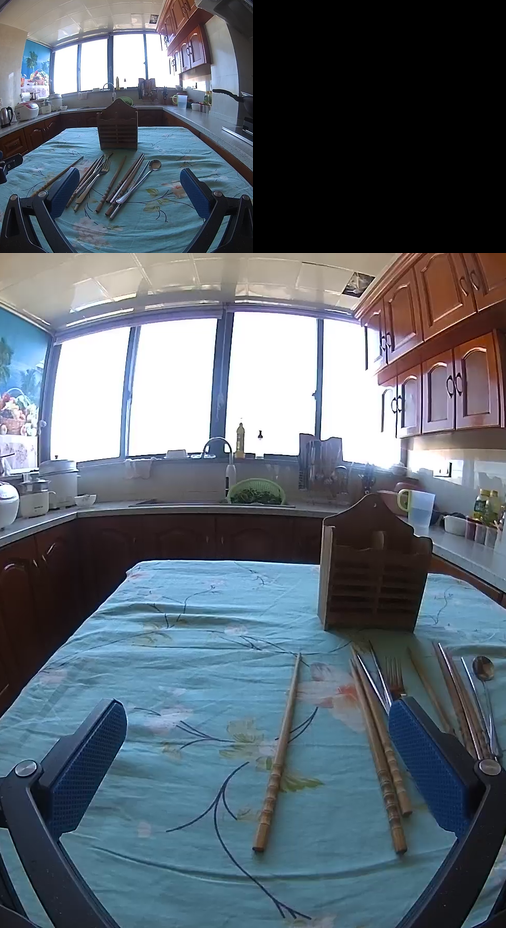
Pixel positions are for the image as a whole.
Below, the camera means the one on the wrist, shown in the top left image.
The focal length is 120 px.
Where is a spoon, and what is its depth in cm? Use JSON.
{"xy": [145, 176], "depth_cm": 26.4}
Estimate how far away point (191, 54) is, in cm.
85.2
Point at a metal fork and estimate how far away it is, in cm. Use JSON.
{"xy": [102, 170], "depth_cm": 29.2}
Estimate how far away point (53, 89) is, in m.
1.933
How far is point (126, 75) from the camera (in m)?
1.828
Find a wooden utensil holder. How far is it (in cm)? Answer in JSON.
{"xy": [117, 128], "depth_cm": 39.2}
